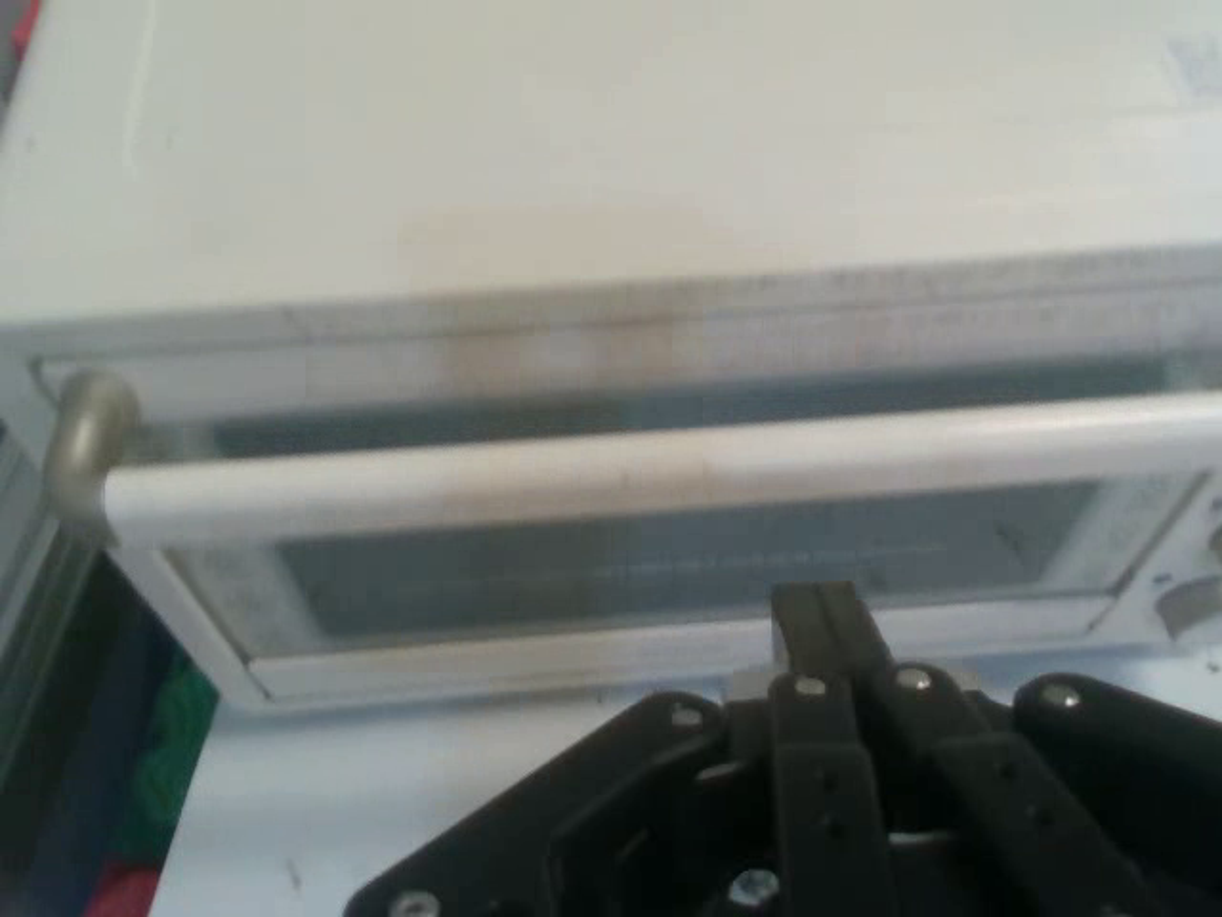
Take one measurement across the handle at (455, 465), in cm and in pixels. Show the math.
True size ≈ 29.3 cm
Opposite edges: (48, 458), (1100, 477)
Apparent size = √((1100 - 48)² + (477 - 458)²) = 1052 px
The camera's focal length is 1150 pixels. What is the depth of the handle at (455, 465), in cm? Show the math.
Depth = focal length × true size / apparent size = 1150 × 29.3 / 1052 = 32.0 cm
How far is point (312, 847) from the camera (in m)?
0.545
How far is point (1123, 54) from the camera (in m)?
0.380
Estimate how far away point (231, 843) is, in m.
0.547
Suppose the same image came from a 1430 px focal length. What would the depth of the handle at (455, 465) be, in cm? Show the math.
Depth = focal length × true size / apparent size = 1430 × 29.3 / 1052 = 39.8 cm
